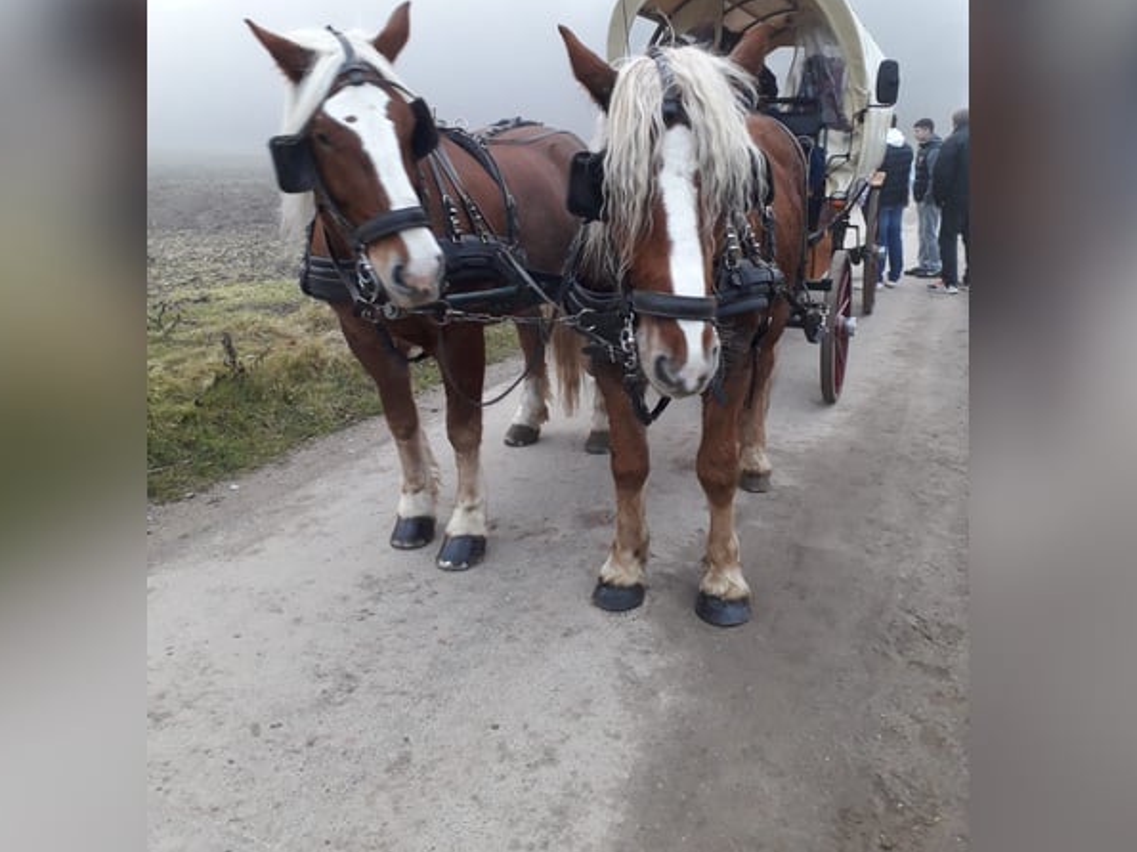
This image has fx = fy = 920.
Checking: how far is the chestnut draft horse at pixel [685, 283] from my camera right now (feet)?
8.6 ft

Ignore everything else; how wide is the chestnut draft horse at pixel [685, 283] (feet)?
2.2 ft

